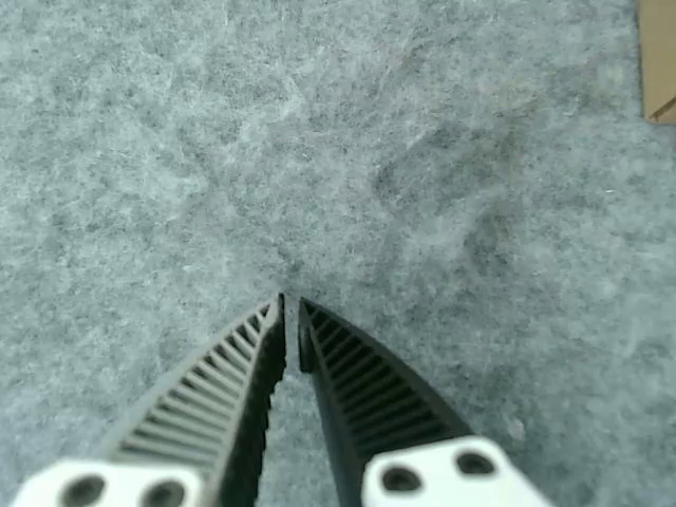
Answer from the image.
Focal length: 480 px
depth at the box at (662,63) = 0.148 metres
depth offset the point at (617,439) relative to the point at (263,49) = -0.026 metres
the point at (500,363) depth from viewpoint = 0.138 metres
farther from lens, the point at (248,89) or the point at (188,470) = the point at (248,89)
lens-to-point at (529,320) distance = 0.140 metres
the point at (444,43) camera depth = 0.159 metres
